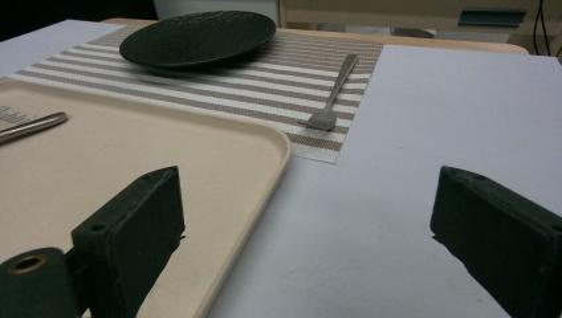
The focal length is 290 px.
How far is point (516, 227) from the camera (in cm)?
6.5
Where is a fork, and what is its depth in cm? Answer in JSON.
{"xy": [322, 119], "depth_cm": 25.6}
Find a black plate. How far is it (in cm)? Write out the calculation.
Position in the image: (203, 37)
Opposite edges: (121, 53), (275, 25)
Size in pixels = sqrt((275 - 121)^2 + (53 - 25)^2) = 157 px
Real size ≈ 20.2 cm
Depth = focal length * real size / size in pixels = 290 * 20.2 / 157 = 37.3 cm
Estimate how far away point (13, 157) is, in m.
0.241
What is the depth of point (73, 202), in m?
0.198
